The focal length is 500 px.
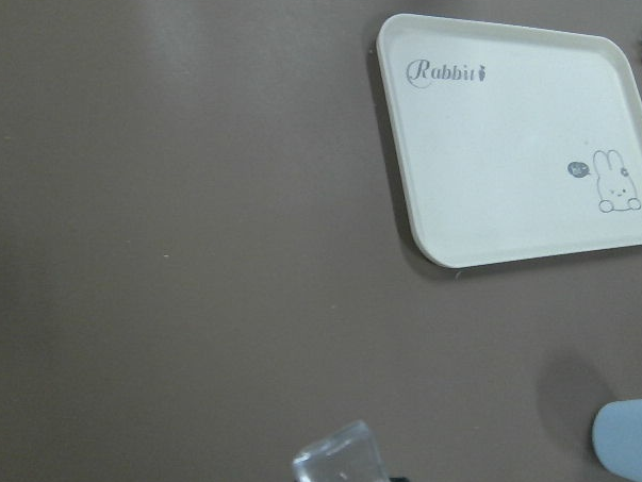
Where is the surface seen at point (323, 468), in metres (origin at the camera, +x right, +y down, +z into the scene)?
(0.001, 0.075, 0.162)

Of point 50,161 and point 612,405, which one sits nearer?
point 50,161

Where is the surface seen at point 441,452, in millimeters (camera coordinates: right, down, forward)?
(86, 151, 352)

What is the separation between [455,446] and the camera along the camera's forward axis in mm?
357

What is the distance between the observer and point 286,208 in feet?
1.159

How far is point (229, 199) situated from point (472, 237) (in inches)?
7.86

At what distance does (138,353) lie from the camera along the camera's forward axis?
0.971 ft

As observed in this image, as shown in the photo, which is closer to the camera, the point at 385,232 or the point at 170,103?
the point at 170,103

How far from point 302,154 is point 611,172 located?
0.324 m

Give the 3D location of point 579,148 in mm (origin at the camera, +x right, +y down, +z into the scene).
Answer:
(251, -90, 481)

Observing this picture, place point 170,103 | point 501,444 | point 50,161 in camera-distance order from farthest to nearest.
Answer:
1. point 501,444
2. point 170,103
3. point 50,161

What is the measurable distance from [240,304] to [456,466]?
19.4 cm

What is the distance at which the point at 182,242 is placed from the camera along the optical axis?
321mm

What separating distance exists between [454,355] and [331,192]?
15.4 cm

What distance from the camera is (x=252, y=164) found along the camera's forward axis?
0.351 metres

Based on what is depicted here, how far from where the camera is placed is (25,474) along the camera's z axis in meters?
0.261

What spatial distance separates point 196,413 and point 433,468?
0.171m

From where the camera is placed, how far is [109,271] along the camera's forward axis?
0.985ft

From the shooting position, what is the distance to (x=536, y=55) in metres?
0.489

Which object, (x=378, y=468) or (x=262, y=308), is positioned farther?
(x=262, y=308)

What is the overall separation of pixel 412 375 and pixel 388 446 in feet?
0.170

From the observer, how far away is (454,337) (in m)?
0.379

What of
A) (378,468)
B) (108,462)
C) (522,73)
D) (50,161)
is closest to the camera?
(378,468)
